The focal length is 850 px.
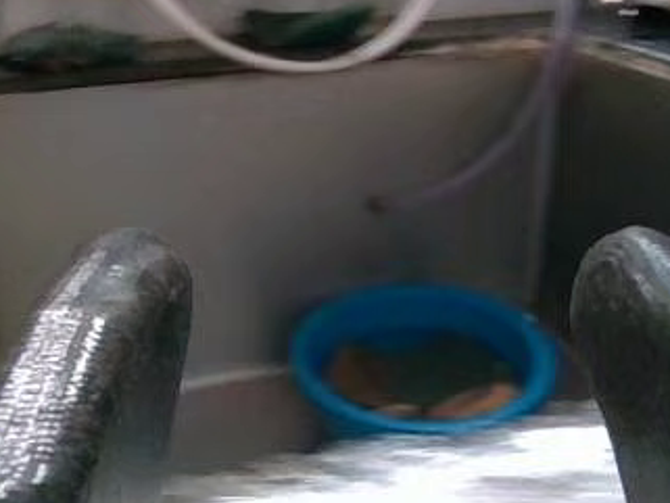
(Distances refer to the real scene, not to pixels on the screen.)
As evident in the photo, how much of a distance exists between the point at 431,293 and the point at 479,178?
8.7cm

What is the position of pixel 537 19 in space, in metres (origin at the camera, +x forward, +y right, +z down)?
(0.582, 0.142, -0.164)

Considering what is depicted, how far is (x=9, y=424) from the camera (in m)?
0.062

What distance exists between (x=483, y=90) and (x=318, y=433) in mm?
249

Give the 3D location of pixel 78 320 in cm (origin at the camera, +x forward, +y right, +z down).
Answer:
(7.4, -2.3, 0.6)

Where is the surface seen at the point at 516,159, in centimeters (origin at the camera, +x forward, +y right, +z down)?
(58.5, 12.7, -6.5)

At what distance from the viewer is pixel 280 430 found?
526mm

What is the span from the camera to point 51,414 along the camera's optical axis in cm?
6.3

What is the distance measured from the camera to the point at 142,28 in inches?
19.98

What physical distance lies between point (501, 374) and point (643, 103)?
0.621 feet

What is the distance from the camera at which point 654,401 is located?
0.271 ft

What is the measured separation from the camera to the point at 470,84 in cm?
55.1

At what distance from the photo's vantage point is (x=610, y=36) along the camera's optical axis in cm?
52.6

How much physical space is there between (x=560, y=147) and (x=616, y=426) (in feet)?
1.642

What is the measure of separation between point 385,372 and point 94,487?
0.488 meters

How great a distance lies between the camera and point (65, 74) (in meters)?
0.471

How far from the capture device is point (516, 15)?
59.4cm
